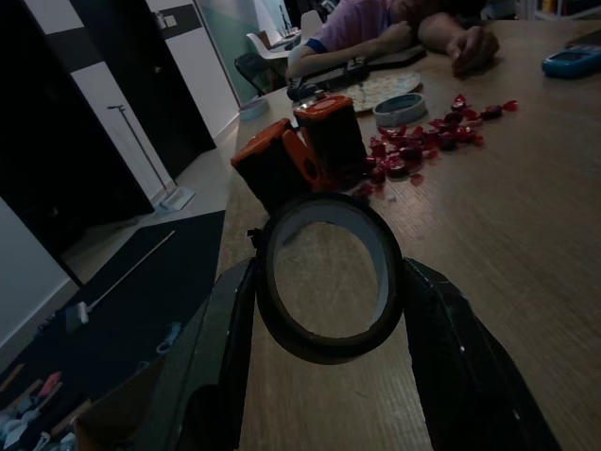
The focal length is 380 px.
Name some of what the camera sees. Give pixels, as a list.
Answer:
- black ring (328, 276)

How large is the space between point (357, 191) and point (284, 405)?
239 mm

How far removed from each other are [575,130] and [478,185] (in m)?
0.13

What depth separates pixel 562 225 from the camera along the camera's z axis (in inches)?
10.82

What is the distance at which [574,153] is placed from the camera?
0.34 meters

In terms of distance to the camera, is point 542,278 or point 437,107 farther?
point 437,107

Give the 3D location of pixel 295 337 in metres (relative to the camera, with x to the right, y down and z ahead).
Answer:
(-0.001, 0.029, 0.098)

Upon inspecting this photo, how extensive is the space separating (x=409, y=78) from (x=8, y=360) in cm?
176.4

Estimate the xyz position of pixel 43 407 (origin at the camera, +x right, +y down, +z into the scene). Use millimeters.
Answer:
(-832, 588, 1204)

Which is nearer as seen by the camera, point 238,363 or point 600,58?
point 238,363

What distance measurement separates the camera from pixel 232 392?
7.1cm

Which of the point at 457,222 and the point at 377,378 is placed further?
the point at 457,222

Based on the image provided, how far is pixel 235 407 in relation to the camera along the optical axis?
2.88 inches

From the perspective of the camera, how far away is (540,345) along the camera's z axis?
20.6 cm

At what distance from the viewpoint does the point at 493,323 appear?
0.744ft

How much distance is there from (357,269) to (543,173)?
19.3 centimetres

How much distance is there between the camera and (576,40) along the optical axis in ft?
1.84

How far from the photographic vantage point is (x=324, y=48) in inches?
37.69
